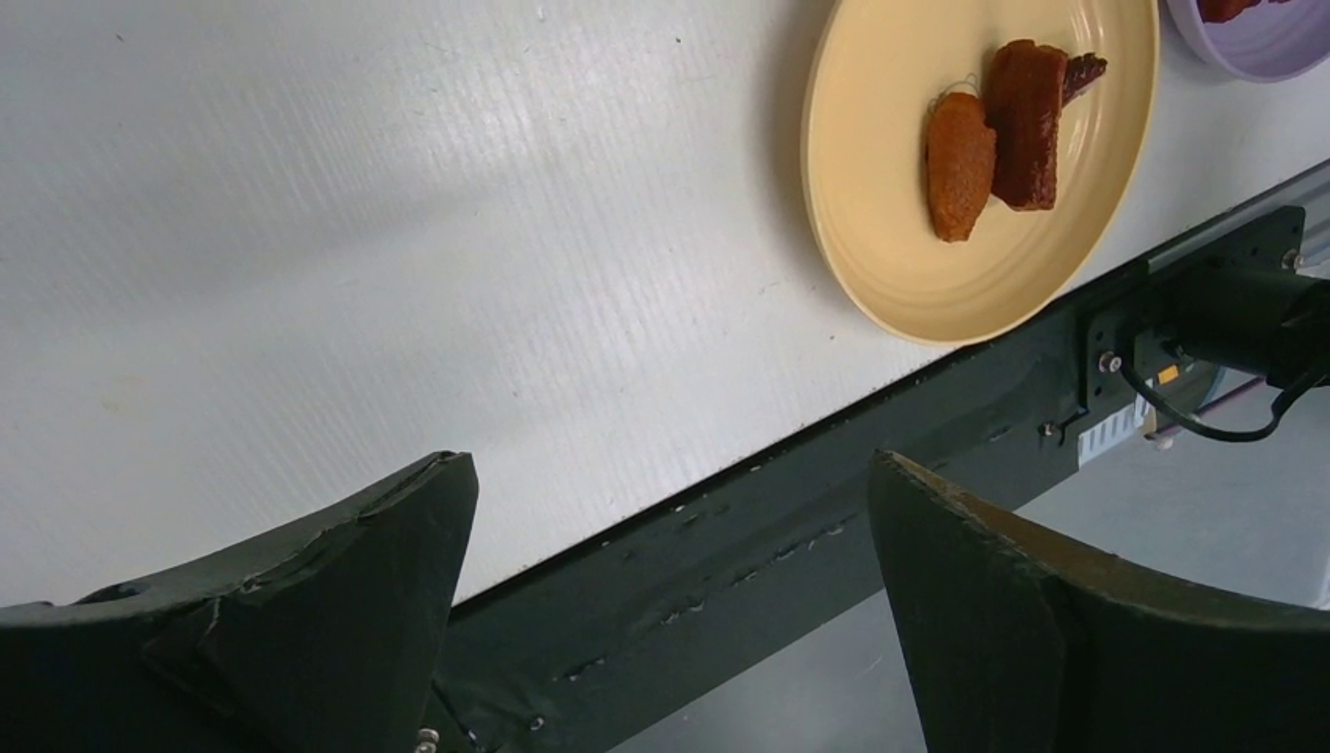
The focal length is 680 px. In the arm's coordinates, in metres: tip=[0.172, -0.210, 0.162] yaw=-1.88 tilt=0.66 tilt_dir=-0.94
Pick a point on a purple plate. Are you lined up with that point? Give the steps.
Purple plate: pixel (1272, 43)
Going straight down, the gripper lands at: (522, 317)
Error right in the picture ~ 0.403 m
Error up in the picture ~ 0.114 m
Picture right, in the arm's axes = (cos(yaw), sin(yaw)) = (cos(-1.88), sin(-1.88)) = (-0.304, -0.953)
Picture up, in the arm's axes = (-sin(yaw), cos(yaw)) = (0.953, -0.304)
Move = error right * picture right + error up * picture up = 0.403 * (-0.304, -0.953) + 0.114 * (0.953, -0.304) = (-0.014, -0.419) m
Target = tip + move = (0.172, -0.210) + (-0.014, -0.419) = (0.158, -0.629) m
Distance to move = sqrt((-0.014)**2 + (-0.419)**2) = 0.419 m
Lined up (within 0.02 m)? 0.419 >= 0.02, so no
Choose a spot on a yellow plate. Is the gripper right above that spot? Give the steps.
Yellow plate: pixel (949, 294)
Going straight down, the gripper lands at: (522, 317)
Error right in the picture ~ 0.214 m
Error up in the picture ~ -0.008 m, ignoring height (the point only appears above the landing spot because of the viewpoint)
Picture right, in the arm's axes = (cos(yaw), sin(yaw)) = (cos(-1.88), sin(-1.88)) = (-0.304, -0.953)
Picture up, in the arm's axes = (-sin(yaw), cos(yaw)) = (0.953, -0.304)
Move = error right * picture right + error up * picture up = 0.214 * (-0.304, -0.953) + (-0.008) * (0.953, -0.304) = (-0.073, -0.202) m
Target = tip + move = (0.172, -0.210) + (-0.073, -0.202) = (0.099, -0.412) m
Distance to move = sqrt((-0.073)**2 + (-0.202)**2) = 0.215 m
Lined up (within 0.02 m)? 0.215 >= 0.02, so no
